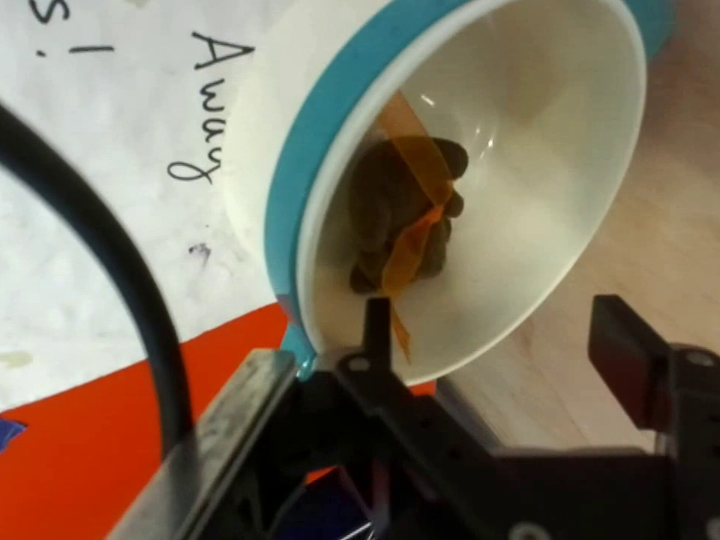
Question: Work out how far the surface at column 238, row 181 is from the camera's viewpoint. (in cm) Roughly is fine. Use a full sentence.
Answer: The surface at column 238, row 181 lies at roughly 17 cm from the camera.

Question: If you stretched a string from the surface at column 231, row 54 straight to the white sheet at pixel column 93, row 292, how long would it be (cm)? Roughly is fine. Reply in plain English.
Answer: Straight-line distance, the surface at column 231, row 54 to the white sheet at pixel column 93, row 292: 8 cm.

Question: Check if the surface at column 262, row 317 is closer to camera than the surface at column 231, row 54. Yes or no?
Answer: No

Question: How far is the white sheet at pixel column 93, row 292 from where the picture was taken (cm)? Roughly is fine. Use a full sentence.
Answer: The depth at the white sheet at pixel column 93, row 292 is 17 cm.

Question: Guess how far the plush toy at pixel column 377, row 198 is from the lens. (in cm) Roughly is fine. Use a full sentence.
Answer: The plush toy at pixel column 377, row 198 sits 17 cm from the camera.

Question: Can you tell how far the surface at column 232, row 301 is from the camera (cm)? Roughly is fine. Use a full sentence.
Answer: The camera's distance to the surface at column 232, row 301 comes out to 20 cm.

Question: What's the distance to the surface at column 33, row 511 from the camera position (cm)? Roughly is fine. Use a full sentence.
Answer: Relative to the camera, the surface at column 33, row 511 sits at a depth of 21 cm.

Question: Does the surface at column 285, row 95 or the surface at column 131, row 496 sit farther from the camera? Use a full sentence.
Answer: Looking at the surface at column 285, row 95 and the surface at column 131, row 496, the one further back is the surface at column 131, row 496.

